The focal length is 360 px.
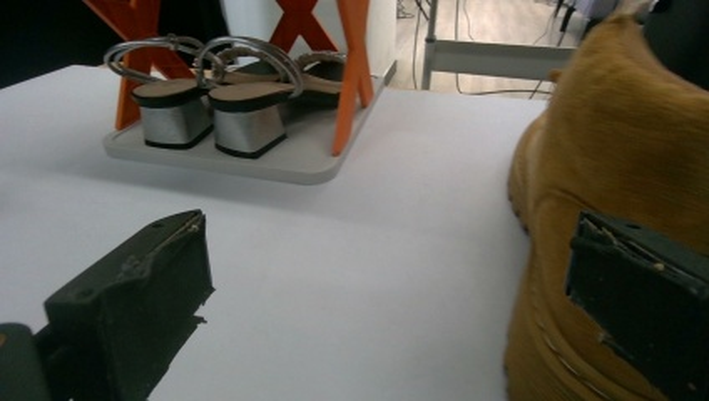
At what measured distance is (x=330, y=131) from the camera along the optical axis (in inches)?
14.24

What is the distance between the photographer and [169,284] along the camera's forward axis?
0.235 ft

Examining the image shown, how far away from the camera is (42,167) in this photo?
0.336m

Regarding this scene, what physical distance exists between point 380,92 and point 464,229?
25.8 centimetres

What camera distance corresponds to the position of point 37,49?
113.9cm

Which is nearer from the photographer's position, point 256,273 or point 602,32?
point 602,32

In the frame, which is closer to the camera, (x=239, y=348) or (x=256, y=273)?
(x=239, y=348)

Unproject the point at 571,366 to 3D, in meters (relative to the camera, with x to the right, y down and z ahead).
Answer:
(0.083, 0.064, 0.137)

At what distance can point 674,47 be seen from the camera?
1334 millimetres

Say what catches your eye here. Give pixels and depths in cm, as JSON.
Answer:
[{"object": "tan boot", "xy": [624, 191], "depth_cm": 10.9}]

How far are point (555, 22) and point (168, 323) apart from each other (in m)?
3.579

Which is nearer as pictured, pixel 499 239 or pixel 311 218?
pixel 499 239

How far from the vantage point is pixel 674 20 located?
134.3cm

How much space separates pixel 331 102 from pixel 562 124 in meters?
0.287

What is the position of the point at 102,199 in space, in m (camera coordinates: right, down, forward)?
(-0.205, 0.000, 0.295)

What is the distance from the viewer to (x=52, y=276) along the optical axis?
0.759 ft

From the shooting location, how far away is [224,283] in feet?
0.736

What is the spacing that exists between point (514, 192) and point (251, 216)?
19.9cm
